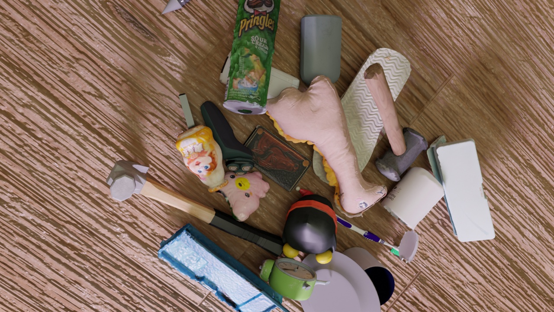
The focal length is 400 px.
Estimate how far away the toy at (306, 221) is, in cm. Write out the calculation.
Opposite edges: (317, 194), (317, 261)
Actual size parallel to the image plane ≈ 12.1 cm
Size in pixels = 261 − 194 = 67 px
Distance = focal length × actual size / size in pixels = 400 × 12.1 / 67 = 72.2 cm
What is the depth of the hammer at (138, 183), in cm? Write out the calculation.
Opposite edges: (106, 178), (279, 238)
Actual size parallel to the image plane ≈ 31.5 cm
Size in pixels = √((279 − 106)² + (238 − 178)²) = 183 px
Distance = focal length × actual size / size in pixels = 400 × 31.5 / 183 = 68.9 cm
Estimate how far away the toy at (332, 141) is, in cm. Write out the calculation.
Opposite edges: (287, 87), (375, 203)
Actual size parallel to the image plane ≈ 25.6 cm
Size in pixels = √((375 − 287)² + (203 − 87)²) = 146 px
Distance = focal length × actual size / size in pixels = 400 × 25.6 / 146 = 70.1 cm
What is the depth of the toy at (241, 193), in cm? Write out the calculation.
Opposite edges: (218, 191), (267, 191)
Actual size parallel to the image plane ≈ 8.7 cm
Size in pixels = 267 − 218 = 49 px
Distance = focal length × actual size / size in pixels = 400 × 8.7 / 49 = 71.0 cm
